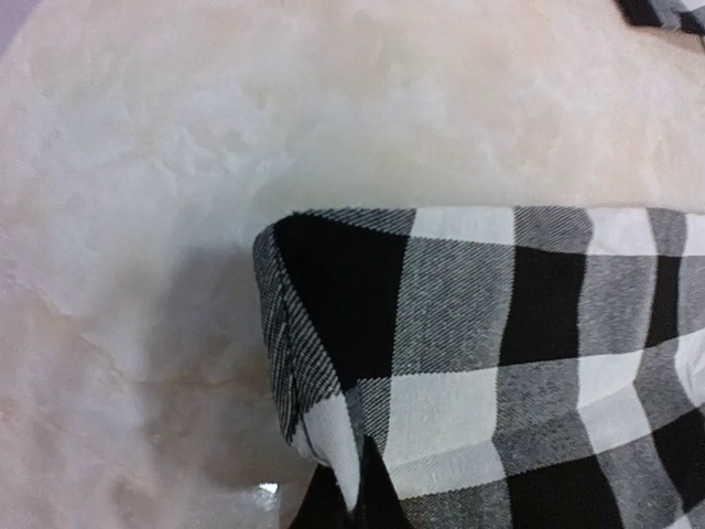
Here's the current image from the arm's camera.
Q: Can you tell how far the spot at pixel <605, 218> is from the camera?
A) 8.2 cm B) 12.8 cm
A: B) 12.8 cm
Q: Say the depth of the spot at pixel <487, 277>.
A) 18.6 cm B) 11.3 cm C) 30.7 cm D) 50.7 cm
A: B) 11.3 cm
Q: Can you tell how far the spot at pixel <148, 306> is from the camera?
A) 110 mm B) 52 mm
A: A) 110 mm
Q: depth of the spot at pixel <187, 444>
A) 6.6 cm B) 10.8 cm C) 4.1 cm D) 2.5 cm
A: B) 10.8 cm
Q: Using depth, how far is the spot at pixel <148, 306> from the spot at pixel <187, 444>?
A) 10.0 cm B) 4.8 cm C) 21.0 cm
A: B) 4.8 cm
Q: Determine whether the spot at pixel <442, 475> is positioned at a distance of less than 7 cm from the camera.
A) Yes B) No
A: B) No
